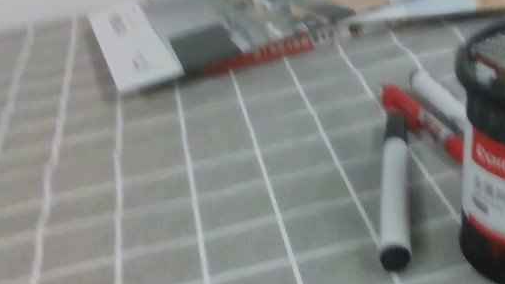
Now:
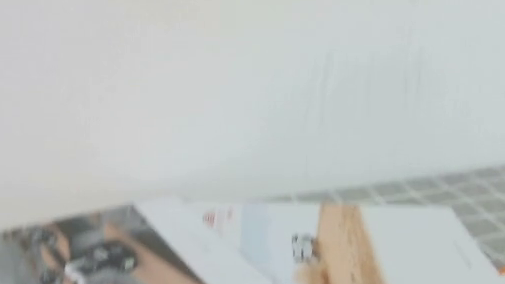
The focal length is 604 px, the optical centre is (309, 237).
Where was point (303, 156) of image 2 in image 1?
out of view
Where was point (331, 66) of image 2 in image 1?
out of view
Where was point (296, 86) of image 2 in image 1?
out of view
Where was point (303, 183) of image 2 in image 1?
out of view
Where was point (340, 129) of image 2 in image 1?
out of view
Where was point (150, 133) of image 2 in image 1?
out of view
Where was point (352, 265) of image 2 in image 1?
out of view
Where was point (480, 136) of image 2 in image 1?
out of view
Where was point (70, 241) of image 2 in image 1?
out of view
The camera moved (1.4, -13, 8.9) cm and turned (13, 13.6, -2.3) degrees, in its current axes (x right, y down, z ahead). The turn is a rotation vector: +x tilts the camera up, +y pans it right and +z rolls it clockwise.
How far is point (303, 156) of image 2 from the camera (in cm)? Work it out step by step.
In image 1: out of view, so can't triangulate
Depth ≈ 69.3 cm
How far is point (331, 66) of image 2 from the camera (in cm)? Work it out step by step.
In image 1: out of view, so can't triangulate
Depth ≈ 65.2 cm
